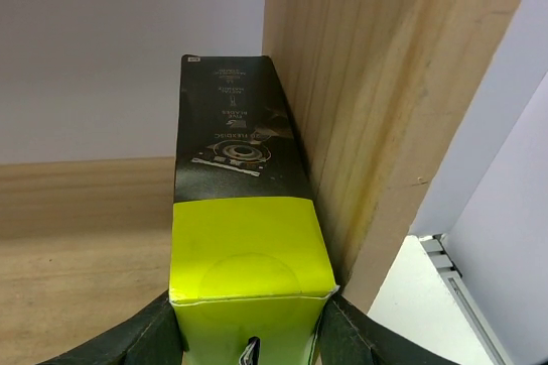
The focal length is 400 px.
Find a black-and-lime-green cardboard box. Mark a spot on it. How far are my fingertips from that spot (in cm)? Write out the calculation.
Where the fingertips would meet: at (244, 290), depth ≈ 14.9 cm
Black-and-lime-green cardboard box: at (251, 274), depth ≈ 12.5 cm
Forward = object depth - fingertip depth = 12.5 - 14.9 = -2.4 cm
Right of the fingertips ≈ 0.2 cm
Down from the fingertips ≈ -0.8 cm
Total distance = sqrt(forward^2 + right^2 + down^2) = sqrt((-2.4)^2 + 0.2^2 + (-0.8)^2) = 2.5 cm
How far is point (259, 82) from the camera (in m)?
0.21
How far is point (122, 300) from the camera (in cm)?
23.4
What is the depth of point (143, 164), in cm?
31.8
